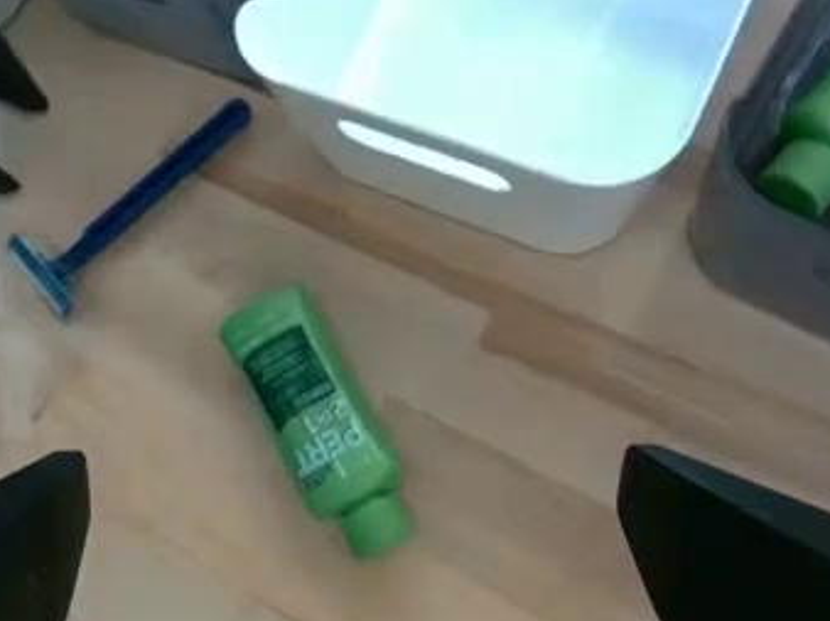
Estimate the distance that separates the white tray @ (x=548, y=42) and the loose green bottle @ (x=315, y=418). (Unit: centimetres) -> about 17.2 centimeters
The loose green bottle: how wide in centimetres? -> about 3.4 centimeters
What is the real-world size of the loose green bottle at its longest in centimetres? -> about 9.8 centimeters
